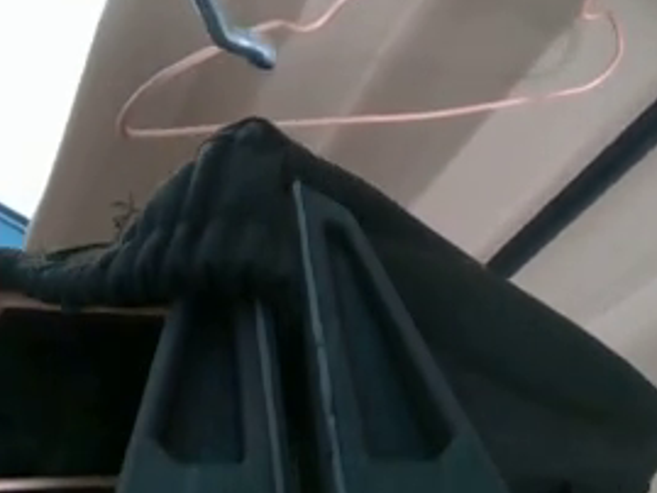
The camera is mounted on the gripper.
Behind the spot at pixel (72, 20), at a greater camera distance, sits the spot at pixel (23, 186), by twenty-six centimetres.
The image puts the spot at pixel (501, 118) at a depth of seventy-five centimetres.
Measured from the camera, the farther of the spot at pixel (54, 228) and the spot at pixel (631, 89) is the spot at pixel (54, 228).
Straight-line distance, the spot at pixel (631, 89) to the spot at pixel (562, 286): twenty-five centimetres.
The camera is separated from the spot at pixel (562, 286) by eighty-nine centimetres.
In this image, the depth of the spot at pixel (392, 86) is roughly eighty-two centimetres.
